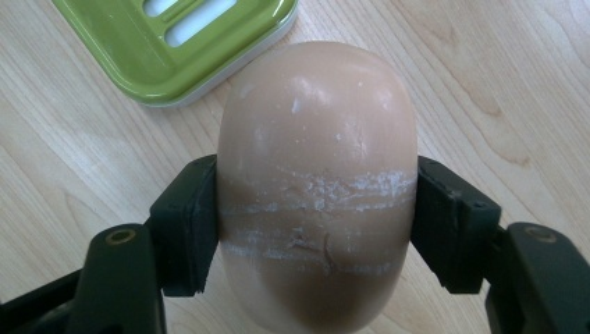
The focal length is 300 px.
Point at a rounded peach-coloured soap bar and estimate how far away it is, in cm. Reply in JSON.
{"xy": [317, 155], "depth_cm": 7.4}
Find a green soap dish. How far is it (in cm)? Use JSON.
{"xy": [169, 46], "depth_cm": 15.1}
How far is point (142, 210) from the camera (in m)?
0.171
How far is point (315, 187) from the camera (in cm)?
7.5
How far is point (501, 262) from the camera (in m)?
0.068
